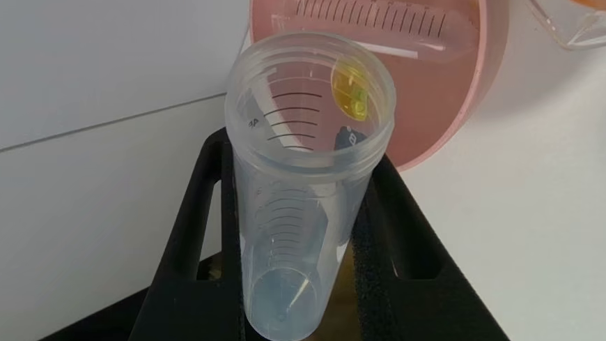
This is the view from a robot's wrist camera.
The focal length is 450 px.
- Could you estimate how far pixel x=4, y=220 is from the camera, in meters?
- approximately 0.371 m
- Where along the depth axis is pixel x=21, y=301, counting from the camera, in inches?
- approximately 18.7 in
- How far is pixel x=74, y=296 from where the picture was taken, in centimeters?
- approximately 55.2 cm
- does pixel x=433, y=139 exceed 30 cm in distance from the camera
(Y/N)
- N
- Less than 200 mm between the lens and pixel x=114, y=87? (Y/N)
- N
